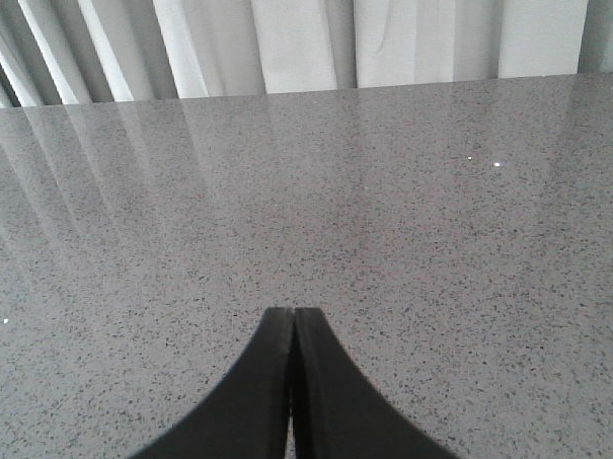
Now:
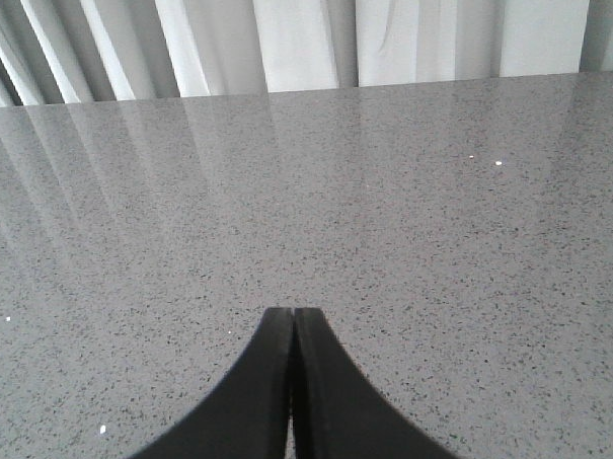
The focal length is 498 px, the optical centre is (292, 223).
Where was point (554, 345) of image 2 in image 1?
[553, 346]
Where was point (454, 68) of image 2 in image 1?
[453, 69]
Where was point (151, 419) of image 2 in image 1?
[149, 422]
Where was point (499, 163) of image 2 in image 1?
[497, 164]
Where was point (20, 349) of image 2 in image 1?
[18, 351]
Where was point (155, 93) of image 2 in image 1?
[154, 95]
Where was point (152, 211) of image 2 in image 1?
[150, 212]
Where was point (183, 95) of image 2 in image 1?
[182, 96]
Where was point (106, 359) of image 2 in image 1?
[104, 361]
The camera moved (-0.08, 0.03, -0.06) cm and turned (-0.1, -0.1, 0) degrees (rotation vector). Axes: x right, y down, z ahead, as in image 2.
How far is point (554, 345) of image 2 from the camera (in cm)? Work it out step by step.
In image 1: (553, 346)
Lens distortion: small
Without the rotation = (553, 346) rotated by (0.1, 0.1, 0) degrees = (554, 345)
Disparity in x = 554 - 554 = 0 px, too small to triangulate
Depth: about 32.9 cm
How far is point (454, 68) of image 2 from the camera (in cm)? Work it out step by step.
In image 1: (453, 69)
Lens distortion: small
Without the rotation = (453, 69) rotated by (0.1, 0.1, 0) degrees = (454, 68)
Disparity in x = 454 - 454 = 0 px, too small to triangulate
Depth: about 66.5 cm
